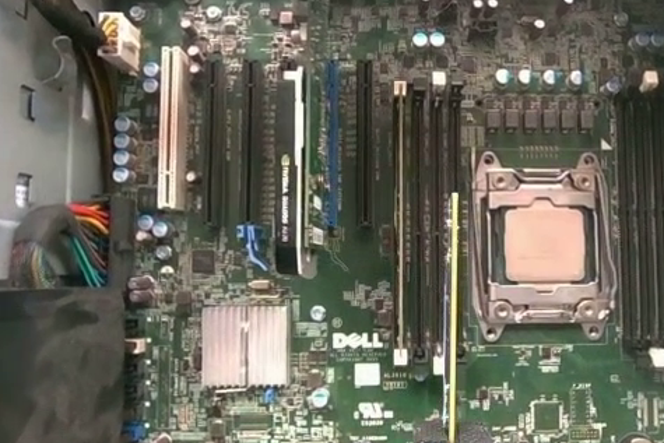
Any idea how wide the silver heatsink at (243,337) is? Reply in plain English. The silver heatsink at (243,337) is approximately 43 mm in width.
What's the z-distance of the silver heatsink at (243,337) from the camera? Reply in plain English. The silver heatsink at (243,337) sits 286 mm from the camera.
